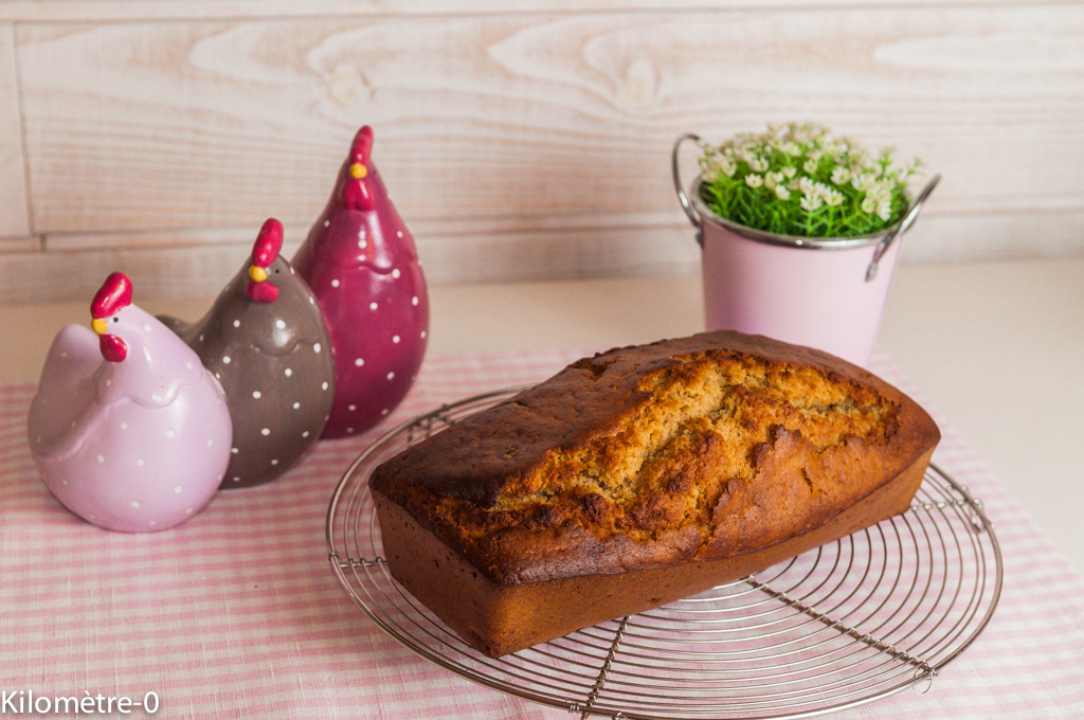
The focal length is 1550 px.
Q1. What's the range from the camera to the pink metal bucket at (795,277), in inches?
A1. 32.9 in

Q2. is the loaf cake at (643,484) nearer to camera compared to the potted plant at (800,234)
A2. yes

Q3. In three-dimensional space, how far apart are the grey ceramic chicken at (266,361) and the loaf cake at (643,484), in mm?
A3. 192 mm

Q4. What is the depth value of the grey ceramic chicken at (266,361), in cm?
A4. 73.6 cm

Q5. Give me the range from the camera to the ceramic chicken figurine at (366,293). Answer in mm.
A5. 778 mm

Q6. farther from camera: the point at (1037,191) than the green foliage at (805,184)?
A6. yes

